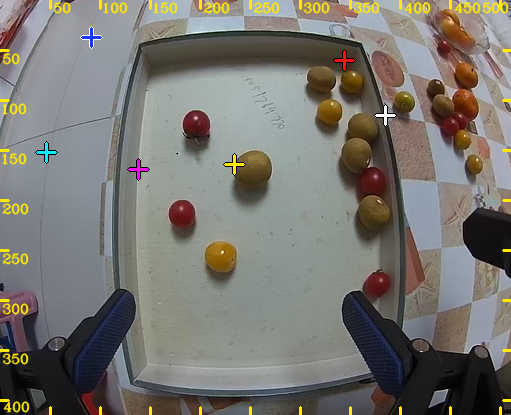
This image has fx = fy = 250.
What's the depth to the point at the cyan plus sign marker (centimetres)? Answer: approximately 77.8 cm
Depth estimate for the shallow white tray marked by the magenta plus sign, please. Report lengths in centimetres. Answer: approximately 19.0 cm
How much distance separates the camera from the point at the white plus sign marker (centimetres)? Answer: approximately 17.3 cm
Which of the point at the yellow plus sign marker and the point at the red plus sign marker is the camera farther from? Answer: the point at the red plus sign marker
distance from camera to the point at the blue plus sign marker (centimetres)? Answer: approximately 85.5 cm
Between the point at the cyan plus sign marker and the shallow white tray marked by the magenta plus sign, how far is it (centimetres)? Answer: approximately 101.9 cm
